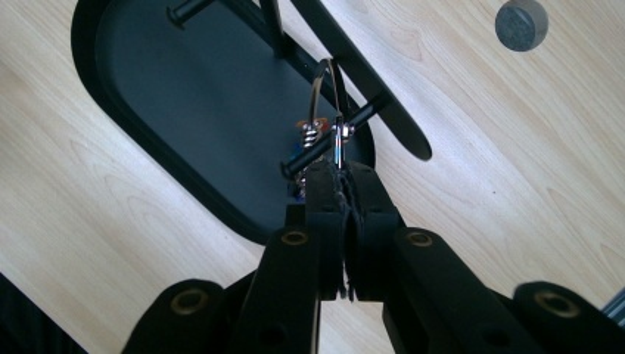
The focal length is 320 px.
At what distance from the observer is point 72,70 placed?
0.979ft

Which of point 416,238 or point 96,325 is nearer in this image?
point 416,238

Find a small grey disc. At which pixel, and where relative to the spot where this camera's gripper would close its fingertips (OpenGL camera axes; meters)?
[521,24], offset (0.187, 0.150, -0.186)

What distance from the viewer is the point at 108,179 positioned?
0.303 m

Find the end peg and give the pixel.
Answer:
(325, 148)

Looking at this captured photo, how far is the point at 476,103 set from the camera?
0.302 m

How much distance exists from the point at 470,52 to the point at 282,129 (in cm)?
19.2

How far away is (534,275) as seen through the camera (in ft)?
1.015

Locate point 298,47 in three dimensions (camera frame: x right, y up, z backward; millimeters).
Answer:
(-12, 117, -292)

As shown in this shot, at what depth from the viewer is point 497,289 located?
310mm

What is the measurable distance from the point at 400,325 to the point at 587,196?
342mm

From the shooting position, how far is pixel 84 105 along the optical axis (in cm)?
30.0

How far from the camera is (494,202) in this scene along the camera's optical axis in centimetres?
30.6

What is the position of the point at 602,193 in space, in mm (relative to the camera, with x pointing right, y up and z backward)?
(279, -17, -306)

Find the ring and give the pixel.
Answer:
(316, 95)

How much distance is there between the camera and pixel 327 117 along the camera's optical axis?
29.7 cm

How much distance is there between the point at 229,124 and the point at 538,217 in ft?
1.016

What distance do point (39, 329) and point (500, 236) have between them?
0.467m

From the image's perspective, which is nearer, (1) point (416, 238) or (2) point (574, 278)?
(1) point (416, 238)
